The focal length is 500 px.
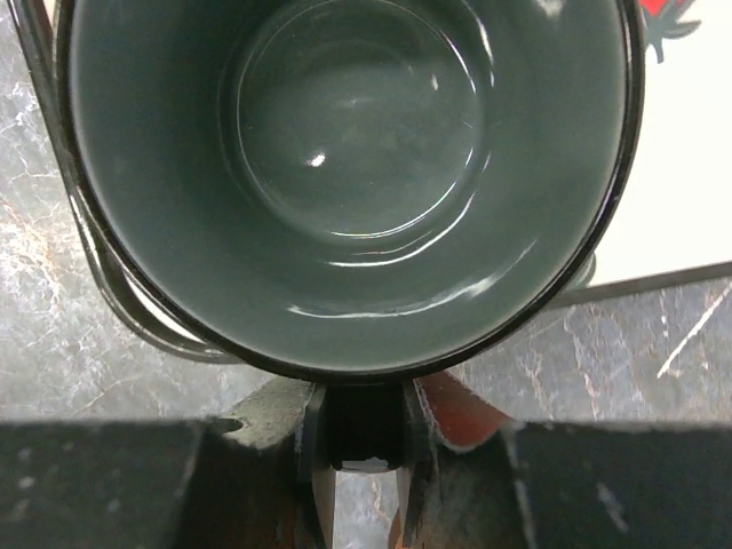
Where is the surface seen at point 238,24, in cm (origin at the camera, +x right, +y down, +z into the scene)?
(-2.8, -5.5, 10.9)

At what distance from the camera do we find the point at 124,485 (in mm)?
32

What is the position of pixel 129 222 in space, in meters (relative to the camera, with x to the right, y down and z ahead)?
(-0.038, -0.008, 0.081)

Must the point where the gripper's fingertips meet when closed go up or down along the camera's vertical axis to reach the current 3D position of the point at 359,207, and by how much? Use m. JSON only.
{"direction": "up", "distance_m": 0.034}

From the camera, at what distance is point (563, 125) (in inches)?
3.58

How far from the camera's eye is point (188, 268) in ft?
0.290

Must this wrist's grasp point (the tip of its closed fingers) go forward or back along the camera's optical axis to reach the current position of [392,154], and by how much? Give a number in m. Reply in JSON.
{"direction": "back", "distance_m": 0.028}

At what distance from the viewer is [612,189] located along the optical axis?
8.0 cm

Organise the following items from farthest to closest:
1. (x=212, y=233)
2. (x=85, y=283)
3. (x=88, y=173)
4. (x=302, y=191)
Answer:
(x=85, y=283) → (x=302, y=191) → (x=212, y=233) → (x=88, y=173)

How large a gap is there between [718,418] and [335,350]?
0.770 ft

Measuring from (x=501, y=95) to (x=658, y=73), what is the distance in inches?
4.39

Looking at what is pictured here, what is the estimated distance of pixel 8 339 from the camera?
0.604 feet

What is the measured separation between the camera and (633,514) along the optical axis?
0.100ft

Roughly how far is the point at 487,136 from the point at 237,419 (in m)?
0.083

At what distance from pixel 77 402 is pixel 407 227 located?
15.6cm

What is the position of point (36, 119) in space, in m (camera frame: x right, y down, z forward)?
(-0.110, -0.051, 0.165)

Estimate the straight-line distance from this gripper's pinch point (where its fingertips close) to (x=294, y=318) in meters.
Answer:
0.057

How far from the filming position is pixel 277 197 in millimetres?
120

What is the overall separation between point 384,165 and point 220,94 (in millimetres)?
41

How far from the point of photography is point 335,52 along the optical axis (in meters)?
0.120

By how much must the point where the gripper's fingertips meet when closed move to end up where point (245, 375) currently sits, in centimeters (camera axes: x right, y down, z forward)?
(-4.9, 2.3, 5.0)

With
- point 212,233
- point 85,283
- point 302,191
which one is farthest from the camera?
point 85,283

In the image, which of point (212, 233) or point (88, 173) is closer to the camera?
point (88, 173)

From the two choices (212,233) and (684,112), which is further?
(684,112)

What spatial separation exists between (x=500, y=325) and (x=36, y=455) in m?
0.069

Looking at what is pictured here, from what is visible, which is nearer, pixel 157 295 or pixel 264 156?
pixel 157 295

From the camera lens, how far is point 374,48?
12.0 centimetres
